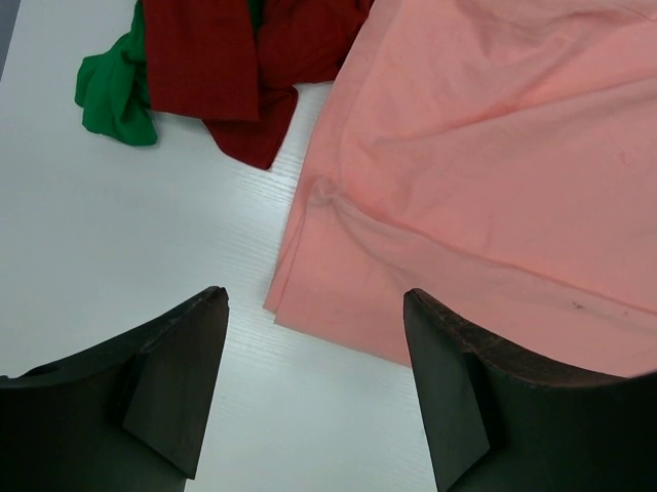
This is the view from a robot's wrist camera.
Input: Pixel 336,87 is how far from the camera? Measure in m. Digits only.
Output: 0.312
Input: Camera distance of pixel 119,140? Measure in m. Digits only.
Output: 0.313
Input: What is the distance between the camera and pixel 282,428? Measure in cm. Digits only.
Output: 33.8
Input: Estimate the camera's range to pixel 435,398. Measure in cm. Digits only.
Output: 11.0
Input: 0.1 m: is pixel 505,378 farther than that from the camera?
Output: No
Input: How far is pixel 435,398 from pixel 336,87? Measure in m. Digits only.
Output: 0.263
